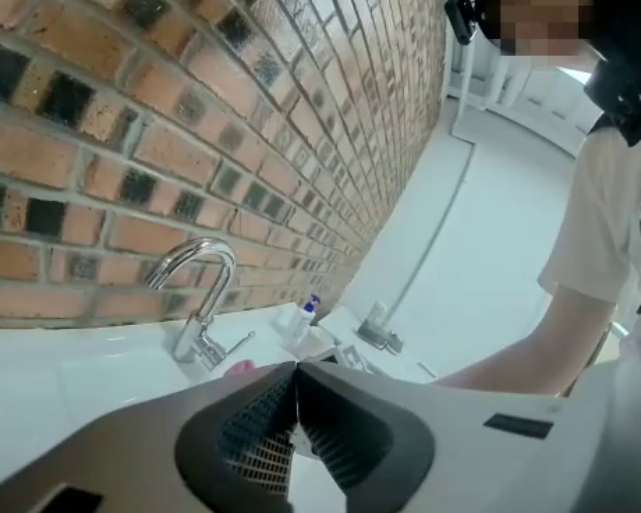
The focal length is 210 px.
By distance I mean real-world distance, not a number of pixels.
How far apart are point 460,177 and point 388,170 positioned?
877mm

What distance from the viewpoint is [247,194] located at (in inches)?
13.99

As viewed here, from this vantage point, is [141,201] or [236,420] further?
[141,201]

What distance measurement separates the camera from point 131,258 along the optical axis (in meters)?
0.228

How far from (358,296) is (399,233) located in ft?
1.826

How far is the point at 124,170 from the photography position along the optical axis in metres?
0.171

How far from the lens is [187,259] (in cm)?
21.7

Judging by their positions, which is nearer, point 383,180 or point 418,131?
point 383,180

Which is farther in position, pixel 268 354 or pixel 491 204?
pixel 491 204

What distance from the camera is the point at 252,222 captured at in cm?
40.8

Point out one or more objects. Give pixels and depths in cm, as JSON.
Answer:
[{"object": "faucet", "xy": [188, 340], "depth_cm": 31.6}]

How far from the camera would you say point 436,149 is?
147.1 cm

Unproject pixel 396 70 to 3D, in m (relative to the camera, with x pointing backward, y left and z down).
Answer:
(-0.537, -0.260, -0.602)

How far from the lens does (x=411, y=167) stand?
4.637ft

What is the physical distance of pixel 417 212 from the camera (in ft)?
4.897

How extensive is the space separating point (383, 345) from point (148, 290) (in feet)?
3.752

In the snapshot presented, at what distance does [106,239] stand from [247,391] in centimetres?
27.4

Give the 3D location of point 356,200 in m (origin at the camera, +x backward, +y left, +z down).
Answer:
(-0.810, -0.141, -0.222)
